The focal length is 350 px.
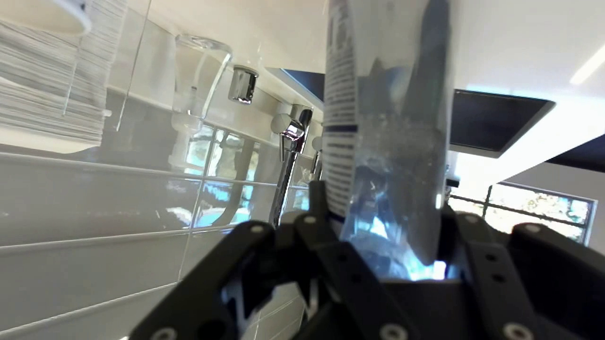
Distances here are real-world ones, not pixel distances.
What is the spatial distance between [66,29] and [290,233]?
12.9 cm

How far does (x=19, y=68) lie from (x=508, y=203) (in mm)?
4939

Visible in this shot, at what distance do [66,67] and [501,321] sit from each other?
34.1 cm

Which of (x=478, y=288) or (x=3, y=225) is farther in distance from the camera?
(x=3, y=225)

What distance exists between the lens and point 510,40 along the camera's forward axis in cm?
29.1

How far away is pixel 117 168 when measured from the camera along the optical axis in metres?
0.484

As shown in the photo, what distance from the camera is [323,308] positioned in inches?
3.49

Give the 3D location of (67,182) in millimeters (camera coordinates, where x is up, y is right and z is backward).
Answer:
(-13, -291, -425)

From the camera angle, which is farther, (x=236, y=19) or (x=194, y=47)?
(x=194, y=47)

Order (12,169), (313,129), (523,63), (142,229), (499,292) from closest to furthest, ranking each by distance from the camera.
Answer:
(499,292)
(523,63)
(12,169)
(142,229)
(313,129)

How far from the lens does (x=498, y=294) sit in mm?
82

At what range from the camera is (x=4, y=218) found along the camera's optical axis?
0.373 m

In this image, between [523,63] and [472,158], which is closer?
[523,63]

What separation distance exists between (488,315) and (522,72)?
34.8 centimetres

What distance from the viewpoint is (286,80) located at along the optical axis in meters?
0.616

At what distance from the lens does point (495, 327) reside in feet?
0.232

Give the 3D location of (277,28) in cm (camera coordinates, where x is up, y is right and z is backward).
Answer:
(16.0, -3.1, -38.6)

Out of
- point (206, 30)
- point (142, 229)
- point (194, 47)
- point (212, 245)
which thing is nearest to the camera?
point (206, 30)

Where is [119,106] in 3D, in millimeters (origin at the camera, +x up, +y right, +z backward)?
(87, -247, -463)

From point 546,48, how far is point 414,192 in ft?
0.836

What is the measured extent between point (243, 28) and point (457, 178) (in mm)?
1503

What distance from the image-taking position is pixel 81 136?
300 mm

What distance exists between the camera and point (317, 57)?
44.7 cm
